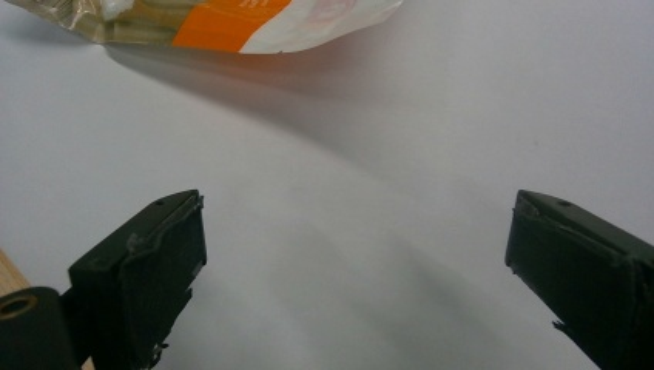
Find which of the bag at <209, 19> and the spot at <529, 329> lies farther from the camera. bag at <209, 19>
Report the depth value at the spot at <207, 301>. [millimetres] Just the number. 124
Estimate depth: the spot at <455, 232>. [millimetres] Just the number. 138
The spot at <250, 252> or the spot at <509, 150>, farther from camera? spot at <509, 150>
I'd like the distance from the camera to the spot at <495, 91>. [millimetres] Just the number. 171
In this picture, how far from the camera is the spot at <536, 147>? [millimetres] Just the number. 157
